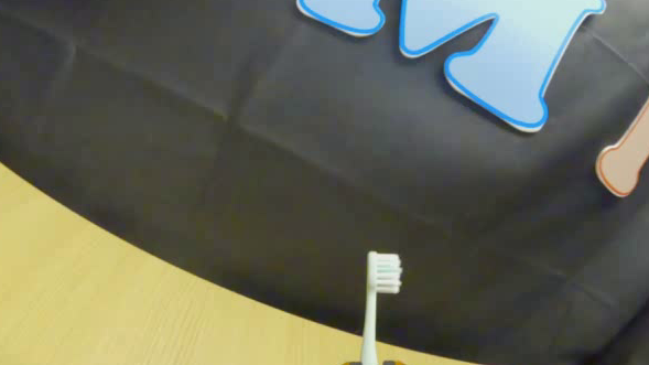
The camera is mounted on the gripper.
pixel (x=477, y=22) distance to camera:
44 centimeters
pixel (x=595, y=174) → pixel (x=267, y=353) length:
60 centimeters
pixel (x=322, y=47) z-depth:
47 centimeters
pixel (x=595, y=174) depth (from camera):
47 centimeters
